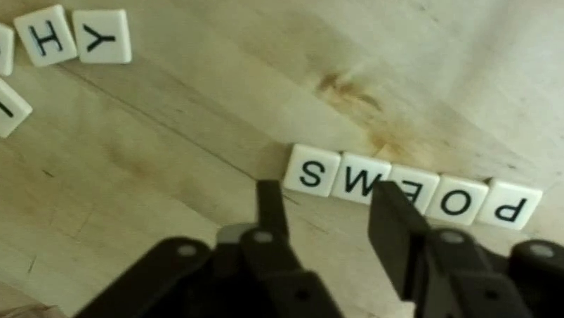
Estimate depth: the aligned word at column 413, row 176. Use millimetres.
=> 199 millimetres
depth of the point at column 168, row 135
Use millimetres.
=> 199 millimetres
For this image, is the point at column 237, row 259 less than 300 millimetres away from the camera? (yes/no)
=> yes
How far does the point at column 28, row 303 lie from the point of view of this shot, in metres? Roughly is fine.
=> 0.25 metres
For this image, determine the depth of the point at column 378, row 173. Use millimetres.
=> 199 millimetres
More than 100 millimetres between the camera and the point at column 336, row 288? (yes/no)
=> yes
